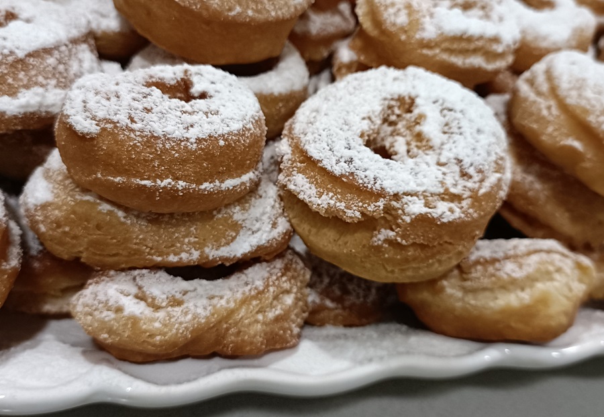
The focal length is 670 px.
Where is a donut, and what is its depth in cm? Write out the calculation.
Pixel: (149, 231)
Edge pixels: (24, 215), (290, 237)
Size in pixels = sqrt((290 - 24)^2 + (237 - 215)^2) = 267 px
Actual size: about 7.5 cm
Depth = focal length * actual size / size in pixels = 670 * 7.5 / 267 = 18.8 cm
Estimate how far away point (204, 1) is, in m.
0.20
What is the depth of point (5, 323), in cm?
20.0
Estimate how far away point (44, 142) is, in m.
0.21
